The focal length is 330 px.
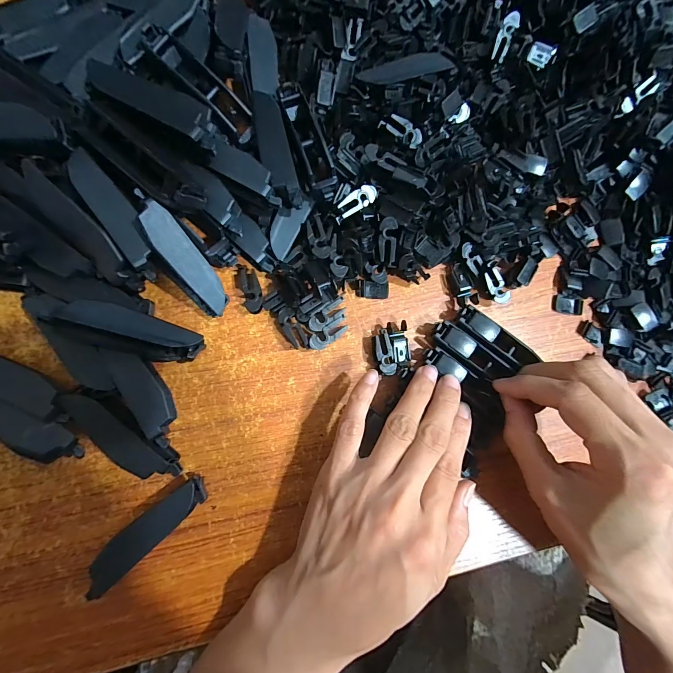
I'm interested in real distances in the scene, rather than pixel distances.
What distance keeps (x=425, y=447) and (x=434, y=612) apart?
0.309 meters

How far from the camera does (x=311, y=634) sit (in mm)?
154

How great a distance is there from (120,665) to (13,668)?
2.07 inches

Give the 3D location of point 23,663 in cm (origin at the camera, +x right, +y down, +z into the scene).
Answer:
(-16.5, 17.2, 17.5)

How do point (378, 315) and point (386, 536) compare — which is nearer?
point (386, 536)

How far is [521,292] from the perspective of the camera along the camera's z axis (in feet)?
0.778

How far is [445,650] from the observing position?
323mm

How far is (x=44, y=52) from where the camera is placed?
0.197 metres

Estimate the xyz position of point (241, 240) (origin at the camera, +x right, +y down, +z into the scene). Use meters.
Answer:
(-0.056, -0.057, 0.197)

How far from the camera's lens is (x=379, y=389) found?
0.710 ft

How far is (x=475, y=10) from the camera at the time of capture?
0.760ft

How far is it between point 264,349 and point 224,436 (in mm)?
58

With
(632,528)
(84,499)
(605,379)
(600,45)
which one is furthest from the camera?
(600,45)

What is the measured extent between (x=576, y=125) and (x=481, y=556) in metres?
0.297

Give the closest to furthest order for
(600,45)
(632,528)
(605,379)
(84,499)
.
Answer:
1. (632,528)
2. (605,379)
3. (84,499)
4. (600,45)

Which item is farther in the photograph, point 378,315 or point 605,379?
point 378,315

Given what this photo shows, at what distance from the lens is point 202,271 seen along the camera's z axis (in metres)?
0.189

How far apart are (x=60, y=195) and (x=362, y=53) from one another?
0.202 metres

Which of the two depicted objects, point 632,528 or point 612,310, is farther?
point 612,310

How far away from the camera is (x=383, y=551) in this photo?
150 millimetres

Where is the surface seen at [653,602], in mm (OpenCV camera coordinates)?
(146, 123, 153)

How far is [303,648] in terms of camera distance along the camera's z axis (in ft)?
0.502

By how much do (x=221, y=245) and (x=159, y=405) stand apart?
9.7 centimetres
